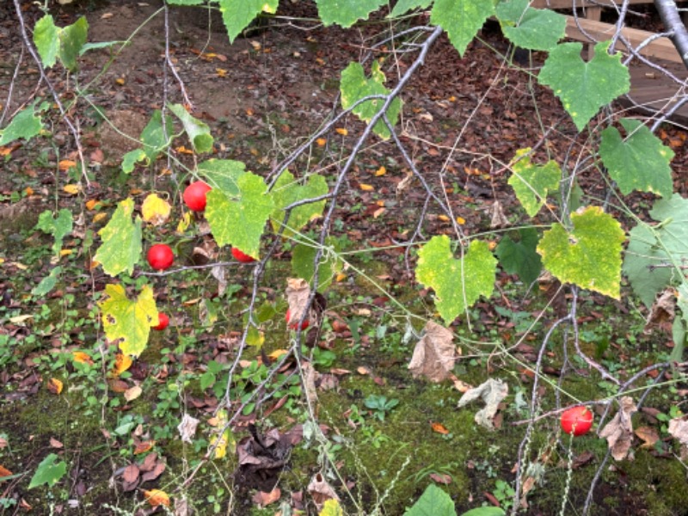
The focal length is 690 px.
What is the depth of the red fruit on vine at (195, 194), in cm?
125.0
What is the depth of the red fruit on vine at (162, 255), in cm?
144.9
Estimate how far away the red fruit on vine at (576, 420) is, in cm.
173.7
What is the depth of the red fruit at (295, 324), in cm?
130.1
